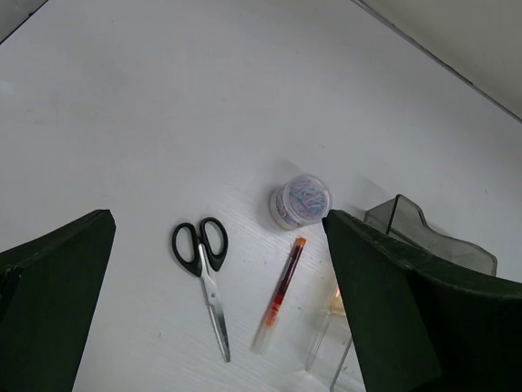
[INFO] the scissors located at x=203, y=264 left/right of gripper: Left.
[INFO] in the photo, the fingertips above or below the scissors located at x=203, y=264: Above.
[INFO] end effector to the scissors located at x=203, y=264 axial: 3.8 in.
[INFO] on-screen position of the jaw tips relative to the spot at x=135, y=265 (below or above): Above.
